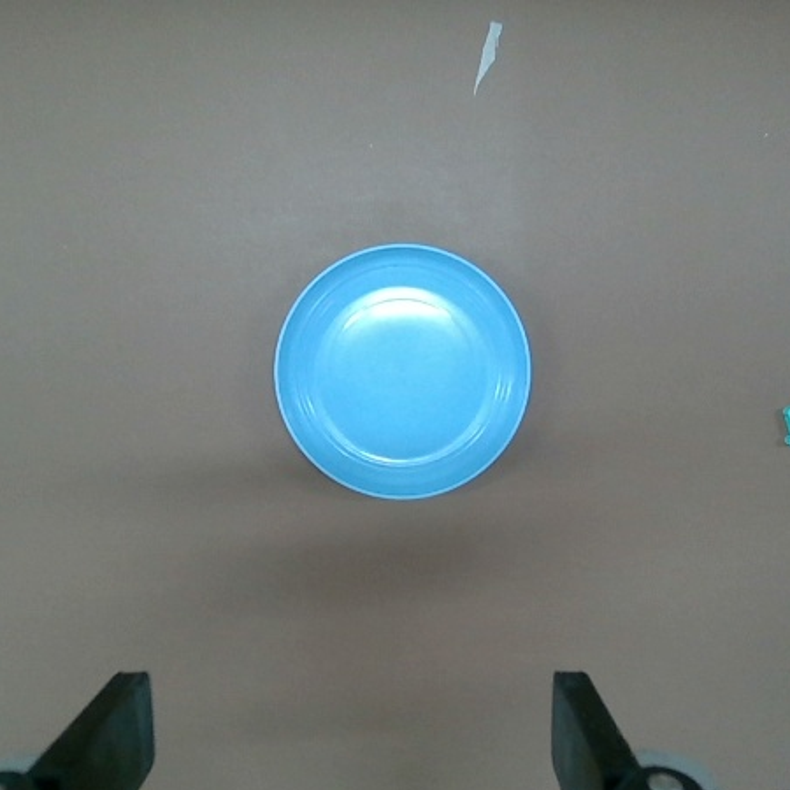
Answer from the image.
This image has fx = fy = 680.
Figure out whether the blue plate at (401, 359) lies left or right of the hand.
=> right
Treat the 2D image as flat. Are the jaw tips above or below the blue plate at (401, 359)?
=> below
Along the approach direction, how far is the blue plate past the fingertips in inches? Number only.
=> 15.1
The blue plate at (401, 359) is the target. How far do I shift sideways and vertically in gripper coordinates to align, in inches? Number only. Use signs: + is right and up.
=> 0.5, 3.3
